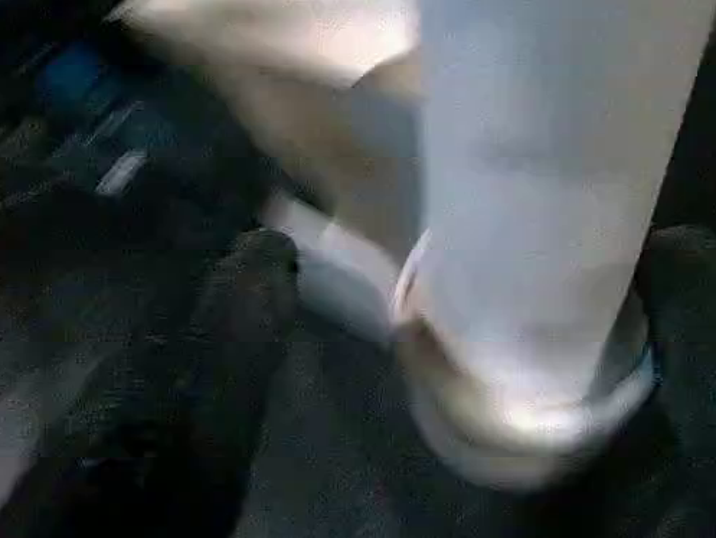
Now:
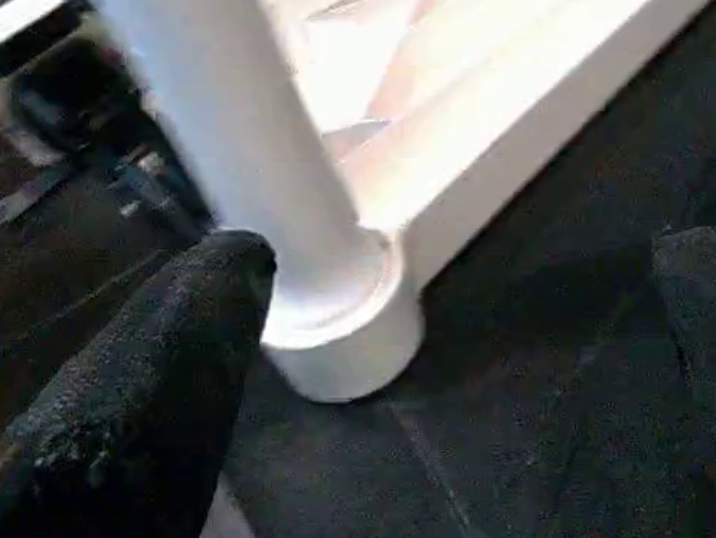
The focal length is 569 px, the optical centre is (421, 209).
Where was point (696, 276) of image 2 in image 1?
on the gripper
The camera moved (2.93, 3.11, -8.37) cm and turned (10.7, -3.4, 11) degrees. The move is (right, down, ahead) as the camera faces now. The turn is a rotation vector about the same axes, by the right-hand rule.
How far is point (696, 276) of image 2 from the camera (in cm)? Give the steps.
Same point in image 1: it moves with the camera, so can't triangulate
Depth by eye ≈ 8.0 cm
